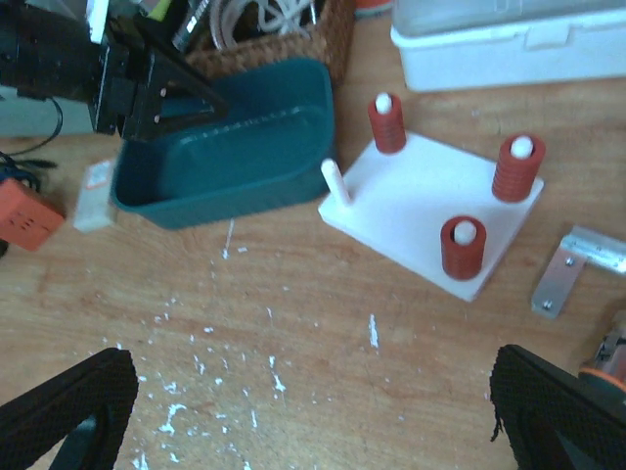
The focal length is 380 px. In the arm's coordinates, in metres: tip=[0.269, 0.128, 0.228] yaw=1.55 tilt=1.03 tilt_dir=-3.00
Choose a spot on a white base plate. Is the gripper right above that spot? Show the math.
White base plate: pixel (421, 201)
Spot straight below the gripper: (399, 425)
Offset right in the picture ≈ 0.041 m
Offset up in the picture ≈ 0.178 m
Picture right, in the arm's axes = (cos(yaw), sin(yaw)) = (cos(1.55), sin(1.55)) = (0.021, 1.000)
Picture up, in the arm's axes = (-sin(yaw), cos(yaw)) = (-1.000, 0.021)
Move = offset right × picture right + offset up × picture up = 0.041 × (0.021, 1.000) + 0.178 × (-1.000, 0.021) = (-0.177, 0.045) m
New position = tip + move = (0.269, 0.128) + (-0.177, 0.045) = (0.092, 0.173) m
Distance to move = √((-0.177)² + 0.045²) = 0.183 m
Lined up (within 0.02 m)? 0.183 ≥ 0.02, so no
